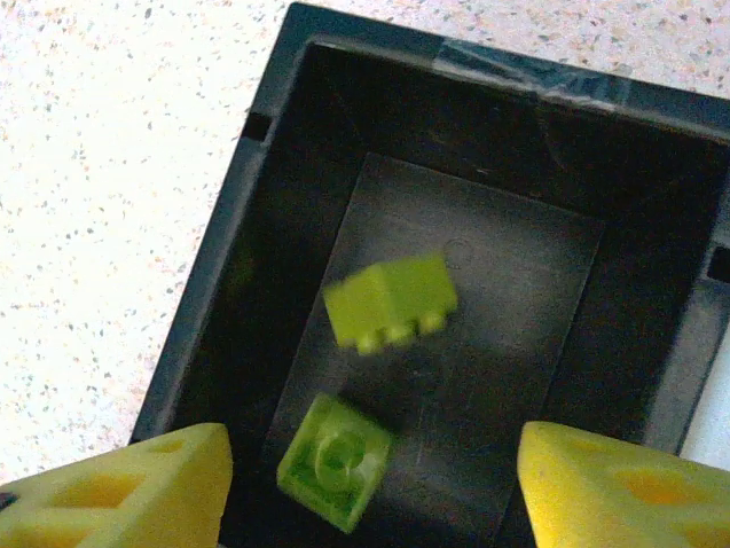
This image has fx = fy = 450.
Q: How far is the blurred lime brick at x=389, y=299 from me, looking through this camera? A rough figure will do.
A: roughly 15 centimetres
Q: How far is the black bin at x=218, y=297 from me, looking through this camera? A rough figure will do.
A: roughly 12 centimetres
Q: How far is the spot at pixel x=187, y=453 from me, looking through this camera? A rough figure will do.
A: roughly 7 centimetres
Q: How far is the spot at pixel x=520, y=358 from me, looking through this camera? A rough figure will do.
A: roughly 17 centimetres
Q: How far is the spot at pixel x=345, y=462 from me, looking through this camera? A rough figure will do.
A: roughly 16 centimetres
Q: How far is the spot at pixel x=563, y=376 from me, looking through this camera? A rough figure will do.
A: roughly 15 centimetres
